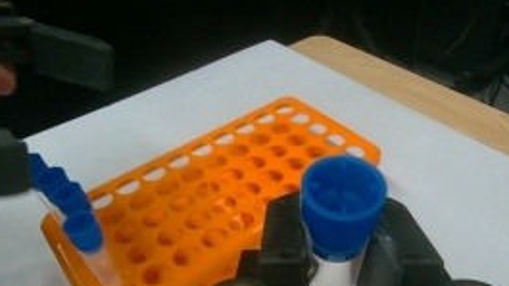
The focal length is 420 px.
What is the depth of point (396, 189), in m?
0.38
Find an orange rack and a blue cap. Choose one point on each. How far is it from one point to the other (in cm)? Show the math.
Orange rack: pixel (179, 210), depth ≈ 31.3 cm
Blue cap: pixel (344, 189), depth ≈ 7.2 cm
Difference in the image plane ≈ 9.3 cm
Depth difference = 31.3 - 7.2 = 24.1 cm
Straight-line distance = √(difference in the image plane² + depth difference²) = √(9.3² + 24.1²) = 25.8 cm
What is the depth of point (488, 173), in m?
0.38
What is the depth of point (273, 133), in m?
0.37
